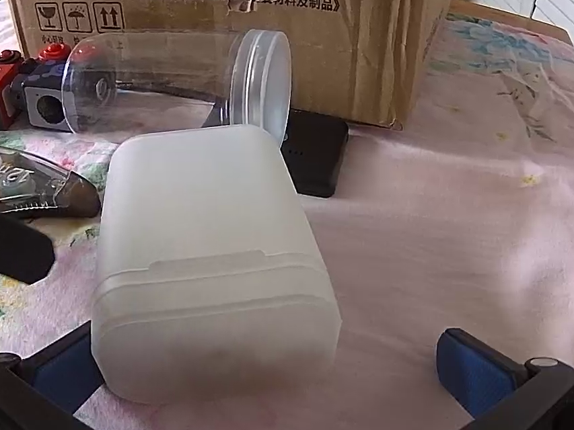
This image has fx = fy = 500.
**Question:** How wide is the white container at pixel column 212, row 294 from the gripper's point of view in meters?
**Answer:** About 0.05 m.

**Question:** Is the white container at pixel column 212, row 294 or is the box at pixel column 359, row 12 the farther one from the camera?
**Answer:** The box.

